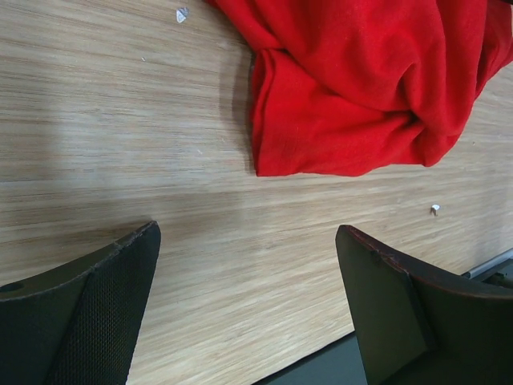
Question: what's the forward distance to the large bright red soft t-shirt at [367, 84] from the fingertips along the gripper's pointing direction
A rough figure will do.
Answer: Around 7 cm forward.

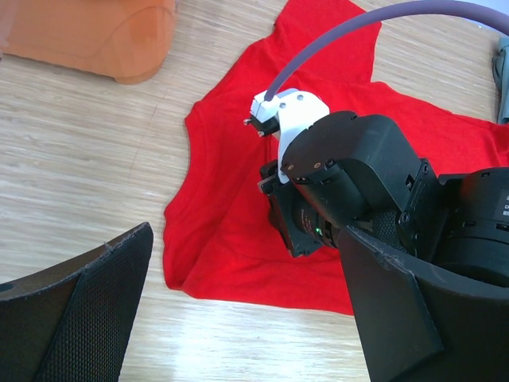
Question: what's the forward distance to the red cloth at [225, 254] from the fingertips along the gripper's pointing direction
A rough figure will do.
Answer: Around 10 cm forward.

